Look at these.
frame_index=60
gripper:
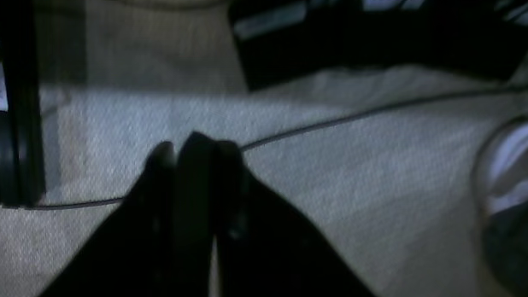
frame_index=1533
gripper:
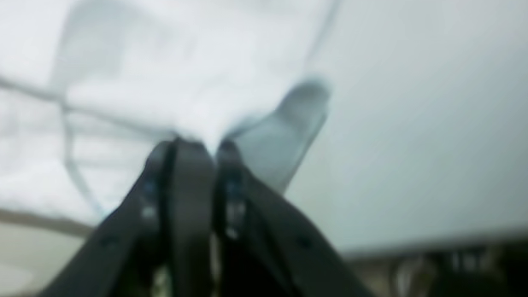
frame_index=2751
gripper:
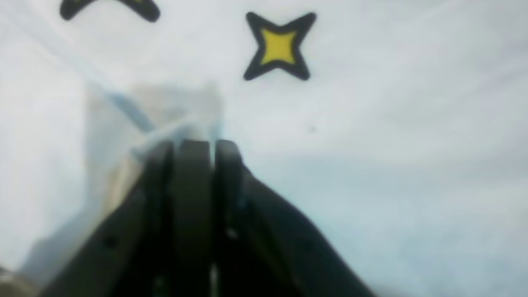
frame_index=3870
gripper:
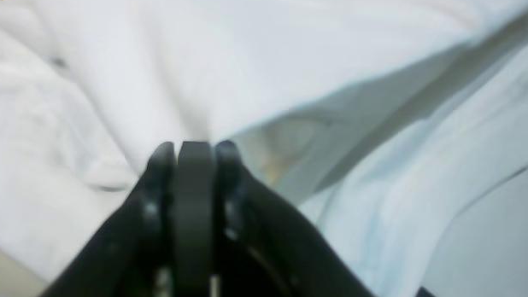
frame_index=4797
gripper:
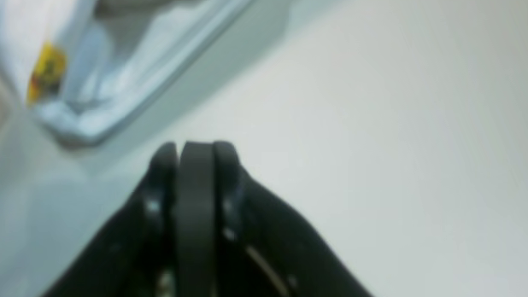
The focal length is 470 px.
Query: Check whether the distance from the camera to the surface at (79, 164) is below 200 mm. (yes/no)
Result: No
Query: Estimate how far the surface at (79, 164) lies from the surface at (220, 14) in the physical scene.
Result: The Euclidean distance from the surface at (220, 14) to the surface at (79, 164) measures 110 mm.
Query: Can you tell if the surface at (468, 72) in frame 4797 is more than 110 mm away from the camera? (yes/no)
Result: Yes
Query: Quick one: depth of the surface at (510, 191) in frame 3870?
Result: The surface at (510, 191) in frame 3870 appears at a camera distance of 204 mm.
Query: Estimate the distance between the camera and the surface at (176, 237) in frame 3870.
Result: The surface at (176, 237) in frame 3870 sits 88 mm from the camera.
